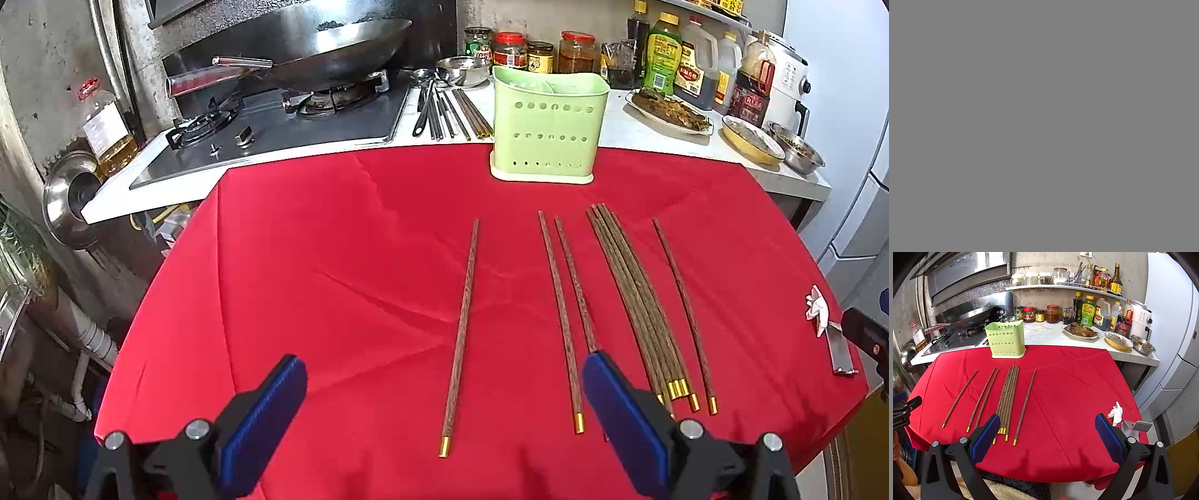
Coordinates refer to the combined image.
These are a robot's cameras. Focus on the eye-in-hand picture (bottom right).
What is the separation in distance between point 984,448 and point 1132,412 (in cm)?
37.1

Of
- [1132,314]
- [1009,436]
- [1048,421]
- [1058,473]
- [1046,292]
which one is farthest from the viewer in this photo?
[1046,292]

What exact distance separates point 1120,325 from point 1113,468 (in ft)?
2.538

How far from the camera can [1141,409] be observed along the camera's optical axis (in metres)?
0.751

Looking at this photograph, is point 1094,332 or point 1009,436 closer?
point 1009,436

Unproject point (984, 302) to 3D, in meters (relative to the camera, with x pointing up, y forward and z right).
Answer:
(0.646, 0.684, -0.501)

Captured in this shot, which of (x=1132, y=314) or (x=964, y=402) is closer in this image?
(x=964, y=402)

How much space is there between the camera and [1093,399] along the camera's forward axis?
318mm

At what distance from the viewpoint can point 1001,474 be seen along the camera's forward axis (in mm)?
177

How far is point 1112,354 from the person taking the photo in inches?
21.10

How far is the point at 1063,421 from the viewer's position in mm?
273

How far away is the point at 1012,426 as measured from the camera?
26.0cm

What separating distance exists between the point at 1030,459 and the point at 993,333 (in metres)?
0.411

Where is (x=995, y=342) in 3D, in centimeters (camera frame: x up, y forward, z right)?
(15.3, 40.3, -19.8)

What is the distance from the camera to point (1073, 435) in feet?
0.812

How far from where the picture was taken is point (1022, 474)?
184 mm

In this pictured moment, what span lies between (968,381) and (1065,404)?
0.340 m

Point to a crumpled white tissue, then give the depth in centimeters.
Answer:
(1116, 411), 25.6 centimeters
